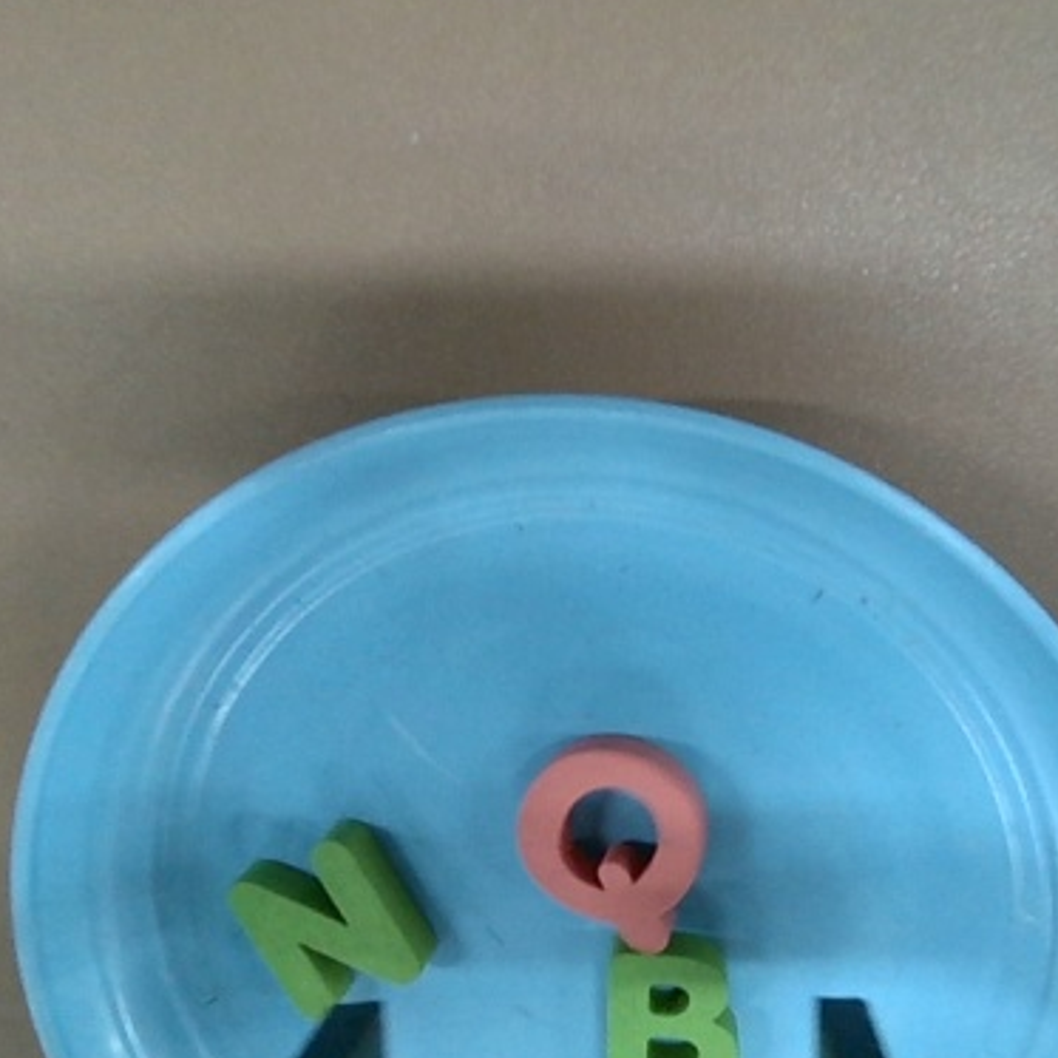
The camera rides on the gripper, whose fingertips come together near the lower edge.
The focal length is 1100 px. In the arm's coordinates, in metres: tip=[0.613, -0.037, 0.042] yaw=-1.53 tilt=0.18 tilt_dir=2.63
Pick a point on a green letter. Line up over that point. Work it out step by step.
Green letter: pixel (673, 1033)
Where the gripper would land: (626, 933)
Error right in the picture ≈ 0.008 m
Error up in the picture ≈ -0.019 m
Picture right, in the arm's axes = (cos(yaw), sin(yaw)) = (cos(-1.53), sin(-1.53)) = (0.041, -0.999)
Picture up, in the arm's axes = (-sin(yaw), cos(yaw)) = (0.999, 0.041)
Move = error right × picture right + error up × picture up = 0.008 × (0.041, -0.999) + (-0.019) × (0.999, 0.041) = (-0.019, -0.009) m
New position = tip + move = (0.613, -0.037) + (-0.019, -0.009) = (0.594, -0.046) m
Distance to move = √((-0.019)² + (-0.009)²) = 0.021 m
Lined up before moving (within 0.02 m)? 0.021 ≥ 0.02, so no
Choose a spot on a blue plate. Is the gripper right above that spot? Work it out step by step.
Blue plate: pixel (446, 594)
Where the gripper would land: (626, 933)
Error right in the picture ≈ -0.029 m
Error up in the picture ≈ 0.061 m
Picture right, in the arm's axes = (cos(yaw), sin(yaw)) = (cos(-1.53), sin(-1.53)) = (0.041, -0.999)
Picture up, in the arm's axes = (-sin(yaw), cos(yaw)) = (0.999, 0.041)
Move = error right × picture right + error up × picture up = -0.029 × (0.041, -0.999) + 0.061 × (0.999, 0.041) = (0.060, 0.031) m
New position = tip + move = (0.613, -0.037) + (0.060, 0.031) = (0.673, -0.006) m
Distance to move = √(0.060² + 0.031²) = 0.068 m
Lined up (within 0.02 m)? 0.068 ≥ 0.02, so no
